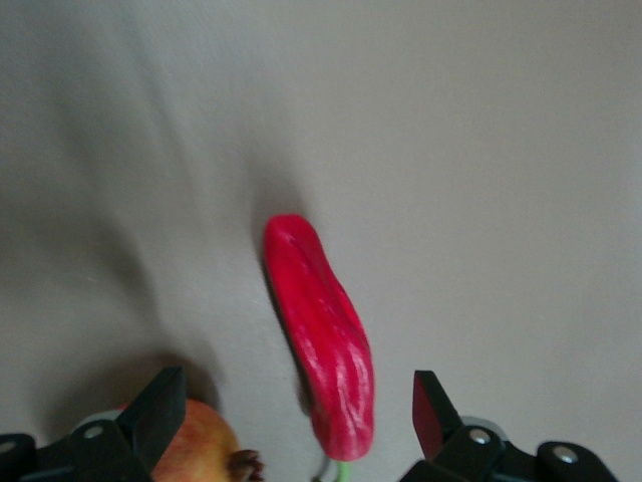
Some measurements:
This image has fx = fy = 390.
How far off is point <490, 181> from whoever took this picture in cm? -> ~22.9 cm
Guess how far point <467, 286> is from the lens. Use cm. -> ~24.3 cm
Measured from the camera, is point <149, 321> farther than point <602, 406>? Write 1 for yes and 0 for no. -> 0
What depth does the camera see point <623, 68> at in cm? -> ~24.2 cm
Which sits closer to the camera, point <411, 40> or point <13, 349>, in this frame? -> point <13, 349>
